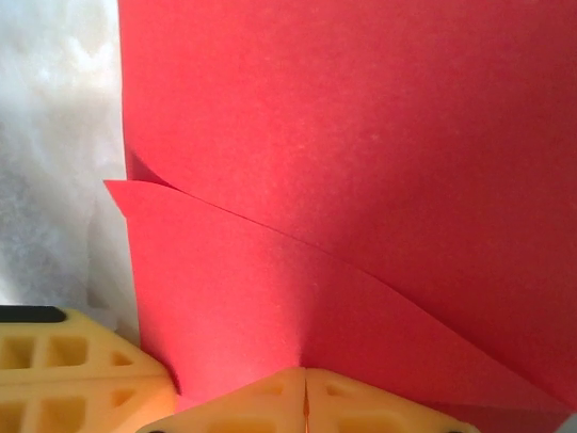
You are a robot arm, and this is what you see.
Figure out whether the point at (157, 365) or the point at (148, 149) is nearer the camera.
point at (148, 149)

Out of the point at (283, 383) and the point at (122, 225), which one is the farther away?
point at (122, 225)

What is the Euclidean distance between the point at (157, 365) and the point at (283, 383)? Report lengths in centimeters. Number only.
5.8

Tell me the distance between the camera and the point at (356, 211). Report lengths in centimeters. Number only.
6.8

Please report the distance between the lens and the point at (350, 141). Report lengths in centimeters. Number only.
6.4

